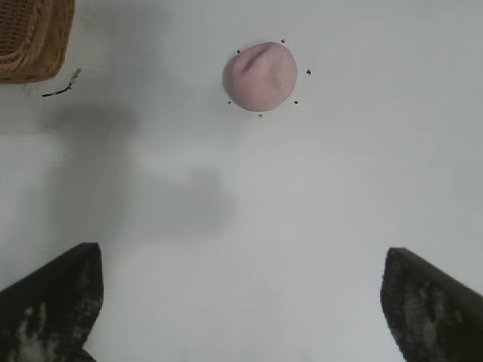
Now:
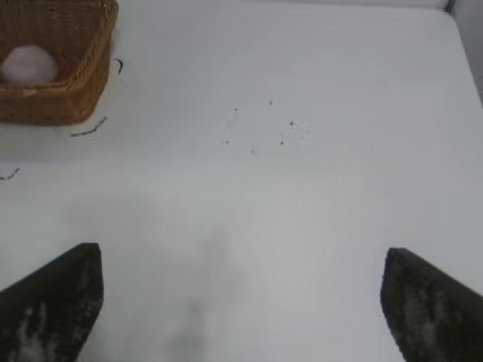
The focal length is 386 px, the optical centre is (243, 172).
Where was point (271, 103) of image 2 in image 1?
[282, 41]
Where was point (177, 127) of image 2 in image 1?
[167, 82]
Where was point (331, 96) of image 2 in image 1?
[357, 30]
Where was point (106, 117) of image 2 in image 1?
[80, 69]
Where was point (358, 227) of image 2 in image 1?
[375, 214]
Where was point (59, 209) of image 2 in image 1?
[46, 196]
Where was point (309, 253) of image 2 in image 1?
[320, 246]
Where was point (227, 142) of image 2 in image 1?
[228, 103]
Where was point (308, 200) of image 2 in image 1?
[321, 181]
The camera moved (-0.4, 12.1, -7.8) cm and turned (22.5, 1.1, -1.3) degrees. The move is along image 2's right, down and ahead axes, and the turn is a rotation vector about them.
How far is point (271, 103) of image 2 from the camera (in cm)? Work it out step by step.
In image 1: (282, 41)
Lens distortion: small
Corrected for the turn = (282, 41) rotated by (-22.5, -1.1, 1.3) degrees = (274, 198)
Disparity in y = 198 - 103 = 95 px
Pixels from centre = 198 - 172 = 26 px
Depth = (focal length * move down - pixels from centre * move ahead) / disparity = (386 * 12.1 - 26 * (-7.8)) / 95 = (4670.6 - (-202.8)) / 95 = 4873.4 / 95 = 51.3 cm
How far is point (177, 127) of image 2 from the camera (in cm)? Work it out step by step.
In image 1: (167, 82)
Lens distortion: small
Corrected for the turn = (167, 82) rotated by (-22.5, -1.1, 1.3) degrees = (161, 234)
Disparity in y = 234 - 127 = 107 px
Pixels from centre = 234 - 172 = 62 px
Depth = (focal length * move down - pixels from centre * move ahead) / disparity = (386 * 12.1 - 62 * (-7.8)) / 107 = (4670.6 - (-483.6)) / 107 = 5154.2 / 107 = 48.2 cm
